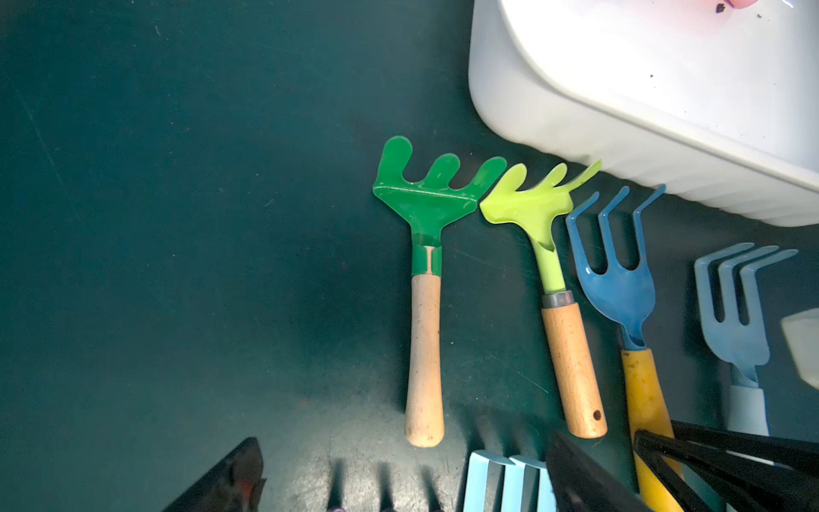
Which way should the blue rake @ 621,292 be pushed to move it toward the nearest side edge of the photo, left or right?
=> right
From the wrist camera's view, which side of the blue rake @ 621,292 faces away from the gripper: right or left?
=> right
